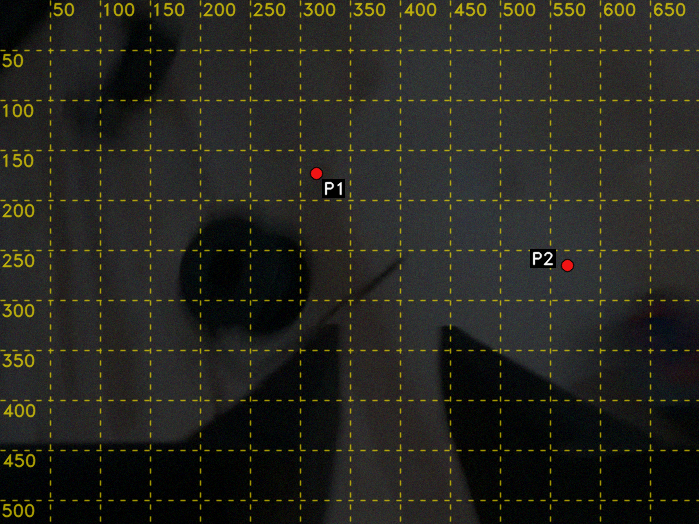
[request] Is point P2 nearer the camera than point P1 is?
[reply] yes
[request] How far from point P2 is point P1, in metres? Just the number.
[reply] 0.142
